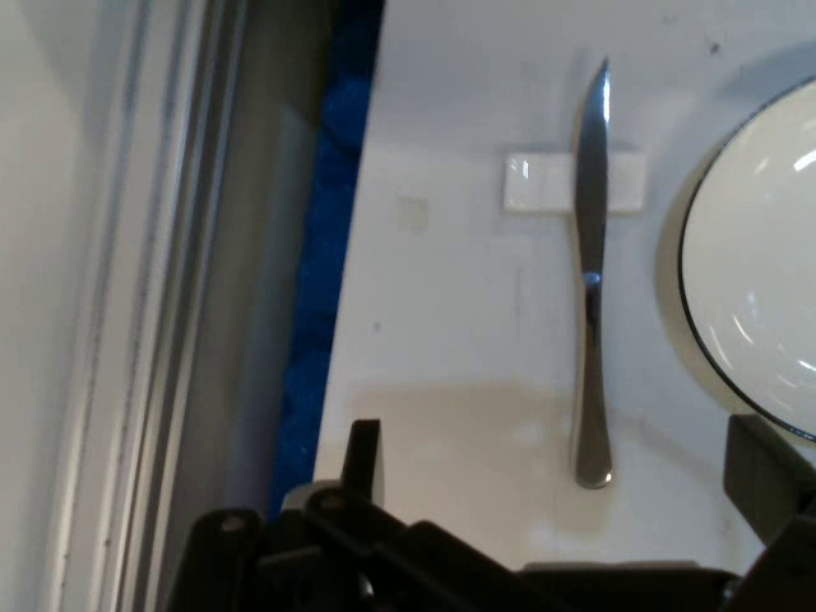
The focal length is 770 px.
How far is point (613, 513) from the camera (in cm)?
42.0
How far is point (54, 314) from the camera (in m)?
0.522
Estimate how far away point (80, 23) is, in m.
0.507
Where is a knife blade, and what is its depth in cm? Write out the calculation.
Location: (590, 434)
Endpoints: (589, 87), (592, 487)
Size in the image = sqrt((592 - 589)^2 + (487 - 87)^2) = 400 px
True size: about 21.8 cm
Distance = focal length * true size / size in the image = 770 * 21.8 / 400 = 42.0 cm
